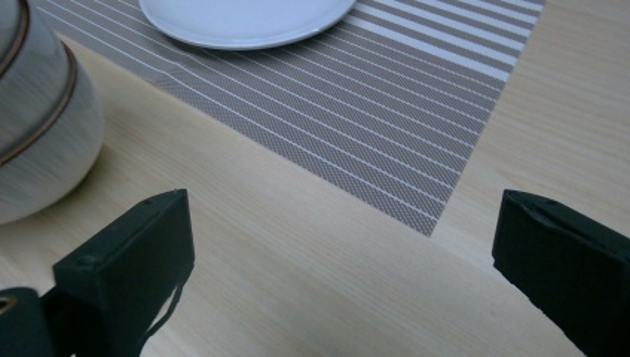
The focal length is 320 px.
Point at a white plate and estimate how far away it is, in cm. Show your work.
Pixel: (216, 24)
Endpoints: (153, 24), (332, 24)
Size in the image = 332 − 153 = 179 px
Physical size ≈ 14.5 cm
Depth = focal length × physical size ÷ size in the image = 320 × 14.5 ÷ 179 = 25.9 cm
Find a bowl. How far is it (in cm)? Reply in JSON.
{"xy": [33, 78], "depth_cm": 14.0}
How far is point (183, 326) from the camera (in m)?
0.16
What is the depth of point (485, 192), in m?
0.20
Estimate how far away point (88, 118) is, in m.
0.17
